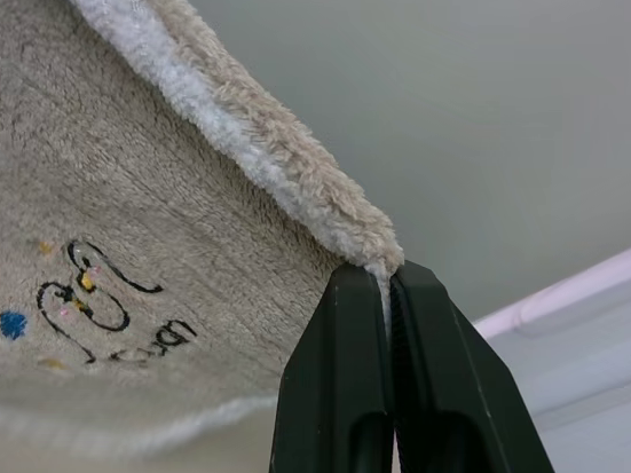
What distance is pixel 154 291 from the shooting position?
131 millimetres

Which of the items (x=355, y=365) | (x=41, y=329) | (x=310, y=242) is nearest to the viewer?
(x=355, y=365)

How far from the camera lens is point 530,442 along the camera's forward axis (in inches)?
2.39

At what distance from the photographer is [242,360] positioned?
0.135 metres

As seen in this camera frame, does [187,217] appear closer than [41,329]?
Yes

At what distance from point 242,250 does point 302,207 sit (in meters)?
0.029

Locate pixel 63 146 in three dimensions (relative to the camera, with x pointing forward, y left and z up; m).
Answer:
(0.110, 0.061, 0.022)

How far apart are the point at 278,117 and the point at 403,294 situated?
39mm

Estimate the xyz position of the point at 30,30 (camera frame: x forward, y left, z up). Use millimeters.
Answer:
(94, 60, 43)

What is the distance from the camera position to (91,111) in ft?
0.332

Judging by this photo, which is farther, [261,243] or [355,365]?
[261,243]

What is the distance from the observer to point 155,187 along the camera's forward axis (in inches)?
4.15

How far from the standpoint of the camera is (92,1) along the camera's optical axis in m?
0.076

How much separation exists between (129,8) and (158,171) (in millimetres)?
36

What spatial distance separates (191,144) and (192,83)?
1.9 centimetres

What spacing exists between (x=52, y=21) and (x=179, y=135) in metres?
0.033

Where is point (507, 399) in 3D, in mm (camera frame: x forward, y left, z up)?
(65, -28, -23)

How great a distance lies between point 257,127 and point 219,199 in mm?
27

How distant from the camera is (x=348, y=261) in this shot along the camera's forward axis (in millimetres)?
87

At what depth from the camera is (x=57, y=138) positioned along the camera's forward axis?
0.110 meters

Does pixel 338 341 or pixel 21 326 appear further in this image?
pixel 21 326

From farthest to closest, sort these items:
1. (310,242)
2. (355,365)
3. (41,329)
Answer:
(41,329) → (310,242) → (355,365)

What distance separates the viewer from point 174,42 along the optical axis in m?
0.079
